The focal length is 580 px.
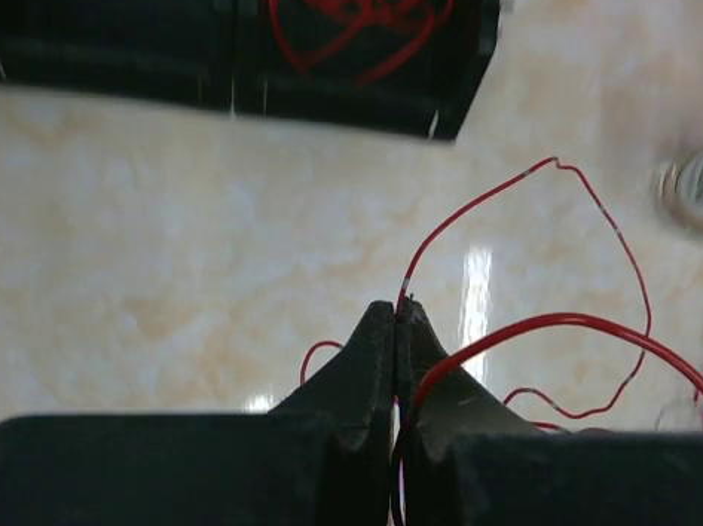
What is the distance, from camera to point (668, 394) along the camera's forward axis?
1.245 ft

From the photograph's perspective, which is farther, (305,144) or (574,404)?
(574,404)

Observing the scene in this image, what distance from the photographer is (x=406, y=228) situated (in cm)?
34.7

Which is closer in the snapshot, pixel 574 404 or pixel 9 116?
pixel 9 116

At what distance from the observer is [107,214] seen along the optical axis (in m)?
0.324

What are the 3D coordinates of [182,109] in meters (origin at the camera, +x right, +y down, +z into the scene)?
(-0.094, -0.085, 0.326)

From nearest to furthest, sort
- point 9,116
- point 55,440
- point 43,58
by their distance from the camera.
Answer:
point 55,440, point 43,58, point 9,116

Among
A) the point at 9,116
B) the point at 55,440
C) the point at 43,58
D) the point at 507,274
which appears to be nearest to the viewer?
the point at 55,440

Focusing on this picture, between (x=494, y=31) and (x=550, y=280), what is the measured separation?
0.537 ft

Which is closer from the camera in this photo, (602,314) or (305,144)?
(305,144)

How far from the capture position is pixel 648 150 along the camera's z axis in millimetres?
366

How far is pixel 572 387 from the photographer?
0.369 m

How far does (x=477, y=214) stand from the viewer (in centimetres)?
35.3

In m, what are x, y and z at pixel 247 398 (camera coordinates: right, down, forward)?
(-0.059, 0.078, 0.341)

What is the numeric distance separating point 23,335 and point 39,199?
73 millimetres

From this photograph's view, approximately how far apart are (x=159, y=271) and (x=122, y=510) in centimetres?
31.2

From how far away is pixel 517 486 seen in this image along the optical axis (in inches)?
1.23

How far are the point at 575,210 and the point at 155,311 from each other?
0.857 ft

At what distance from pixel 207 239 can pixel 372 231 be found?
0.094 meters

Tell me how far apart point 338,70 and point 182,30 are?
88 millimetres

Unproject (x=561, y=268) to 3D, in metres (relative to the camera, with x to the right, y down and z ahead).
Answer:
(0.134, 0.003, 0.363)

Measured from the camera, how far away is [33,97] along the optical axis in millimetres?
315

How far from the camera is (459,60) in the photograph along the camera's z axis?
0.954 ft
